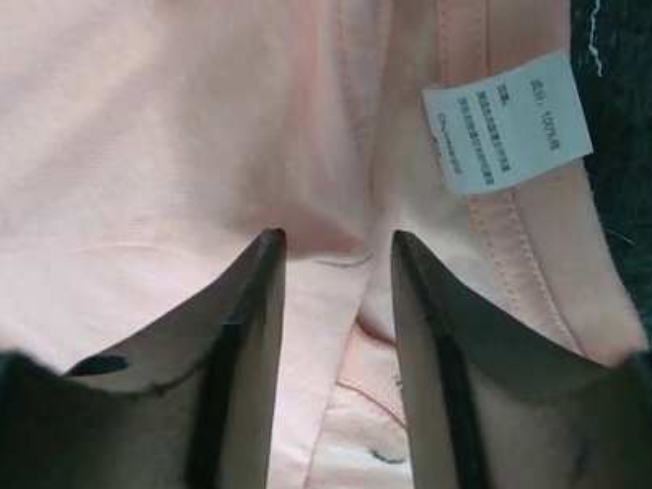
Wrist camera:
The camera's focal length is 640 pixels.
left or right of the gripper, the white label? Return JSON.
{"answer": "right"}
gap between jaw tips and the pink cloth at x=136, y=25, in millimeters? Return JSON.
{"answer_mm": 67}
If we only count the gripper's forward direction, how far is the white label from the fingertips, in millimeters? Return JSON.
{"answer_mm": 13}
